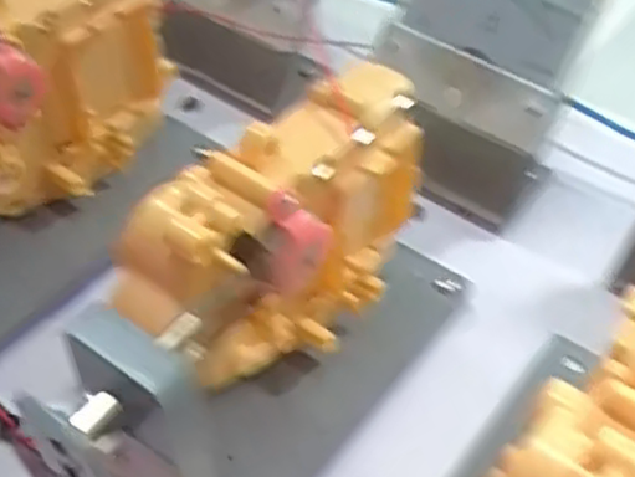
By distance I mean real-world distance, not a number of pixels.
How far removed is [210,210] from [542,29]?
0.135 m

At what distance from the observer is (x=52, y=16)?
248 millimetres

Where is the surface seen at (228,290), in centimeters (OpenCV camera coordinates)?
(-2.0, 1.1, 20.1)

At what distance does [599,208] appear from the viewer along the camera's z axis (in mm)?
319

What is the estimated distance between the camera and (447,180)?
0.306m

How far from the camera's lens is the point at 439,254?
29.2 cm

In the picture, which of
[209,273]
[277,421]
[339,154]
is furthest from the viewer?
[277,421]

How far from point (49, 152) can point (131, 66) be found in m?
0.037

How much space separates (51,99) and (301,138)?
0.287ft

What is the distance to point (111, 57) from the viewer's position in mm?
268

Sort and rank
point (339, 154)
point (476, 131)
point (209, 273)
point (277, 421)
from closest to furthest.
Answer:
point (209, 273)
point (339, 154)
point (277, 421)
point (476, 131)

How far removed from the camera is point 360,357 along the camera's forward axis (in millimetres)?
266

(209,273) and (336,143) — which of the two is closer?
(209,273)

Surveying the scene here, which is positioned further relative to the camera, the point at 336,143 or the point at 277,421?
the point at 277,421

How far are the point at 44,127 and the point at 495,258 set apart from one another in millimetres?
147

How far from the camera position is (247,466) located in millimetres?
241

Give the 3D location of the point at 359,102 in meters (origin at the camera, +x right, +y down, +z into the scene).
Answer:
(0.011, -0.034, 0.228)

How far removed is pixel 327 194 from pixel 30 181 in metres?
0.112

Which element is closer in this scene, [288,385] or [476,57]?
[288,385]

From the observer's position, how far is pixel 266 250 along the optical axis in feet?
0.666

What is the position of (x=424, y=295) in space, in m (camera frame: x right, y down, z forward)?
(0.033, 0.017, 0.277)

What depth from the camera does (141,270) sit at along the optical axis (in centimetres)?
20.3

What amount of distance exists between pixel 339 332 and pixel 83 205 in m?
0.095
